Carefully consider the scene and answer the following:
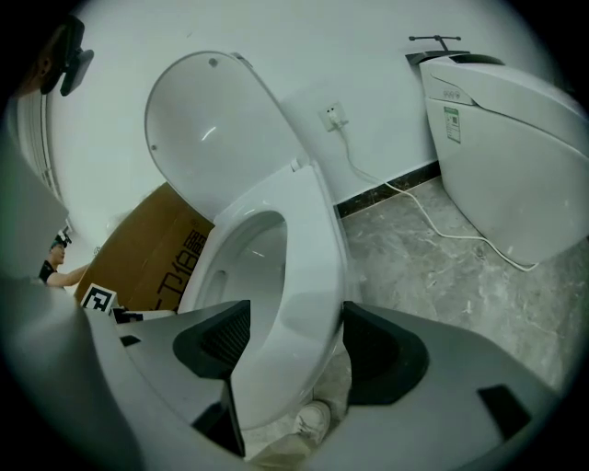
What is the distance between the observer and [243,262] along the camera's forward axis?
37.6 centimetres

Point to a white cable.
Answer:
[422, 212]

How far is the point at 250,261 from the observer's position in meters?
0.382

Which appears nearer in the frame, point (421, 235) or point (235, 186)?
point (235, 186)

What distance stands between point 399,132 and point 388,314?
0.669 metres

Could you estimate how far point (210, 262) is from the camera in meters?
0.309

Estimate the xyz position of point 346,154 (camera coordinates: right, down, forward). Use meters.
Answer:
(0.202, -0.319, 0.485)

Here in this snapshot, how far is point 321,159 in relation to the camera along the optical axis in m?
0.505

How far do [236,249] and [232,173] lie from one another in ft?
0.648

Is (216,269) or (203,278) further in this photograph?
(216,269)

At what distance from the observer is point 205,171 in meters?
0.304

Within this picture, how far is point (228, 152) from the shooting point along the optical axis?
10.82 inches

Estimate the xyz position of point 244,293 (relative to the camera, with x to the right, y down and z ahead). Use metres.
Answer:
(-0.133, 0.154, 0.339)

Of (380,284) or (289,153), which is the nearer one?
(289,153)

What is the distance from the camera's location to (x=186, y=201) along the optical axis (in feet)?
1.171

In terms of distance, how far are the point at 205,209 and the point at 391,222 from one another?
0.705 metres

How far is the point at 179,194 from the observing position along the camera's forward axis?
0.342 metres

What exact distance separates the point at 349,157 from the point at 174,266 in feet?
2.375
